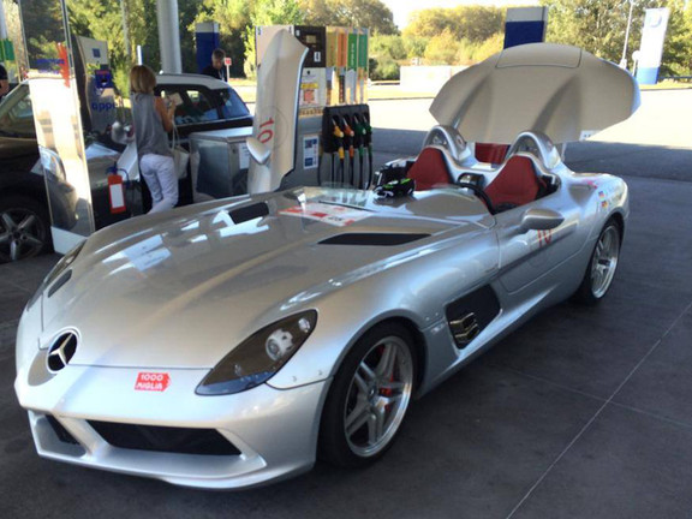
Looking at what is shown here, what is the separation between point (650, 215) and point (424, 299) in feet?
19.8

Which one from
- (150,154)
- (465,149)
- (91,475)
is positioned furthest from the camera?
(150,154)

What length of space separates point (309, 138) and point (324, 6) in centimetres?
7918

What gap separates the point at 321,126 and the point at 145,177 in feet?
6.60

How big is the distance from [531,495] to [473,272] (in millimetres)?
1065

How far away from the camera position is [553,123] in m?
5.28

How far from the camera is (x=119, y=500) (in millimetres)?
2512

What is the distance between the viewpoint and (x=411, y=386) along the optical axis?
2.83 meters

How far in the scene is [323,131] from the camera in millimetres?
6948

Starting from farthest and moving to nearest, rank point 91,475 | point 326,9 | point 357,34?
point 326,9
point 357,34
point 91,475

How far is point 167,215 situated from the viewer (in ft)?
12.3

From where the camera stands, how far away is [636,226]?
7156 millimetres

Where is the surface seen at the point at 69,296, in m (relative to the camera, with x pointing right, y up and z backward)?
(-1.26, -0.17, -2.80)

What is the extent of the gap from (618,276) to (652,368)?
1.81 metres

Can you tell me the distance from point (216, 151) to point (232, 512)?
506 centimetres

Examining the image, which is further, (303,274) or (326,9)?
(326,9)

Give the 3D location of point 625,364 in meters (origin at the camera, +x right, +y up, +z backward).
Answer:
(1.71, -0.64, -3.79)

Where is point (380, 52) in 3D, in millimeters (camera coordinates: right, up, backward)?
(3515, 21282, -63552)

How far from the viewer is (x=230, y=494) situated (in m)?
2.55

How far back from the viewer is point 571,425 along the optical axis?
10.2 feet

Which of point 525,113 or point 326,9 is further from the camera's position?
point 326,9

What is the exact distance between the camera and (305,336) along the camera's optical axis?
7.66 feet

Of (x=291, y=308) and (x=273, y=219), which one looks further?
(x=273, y=219)
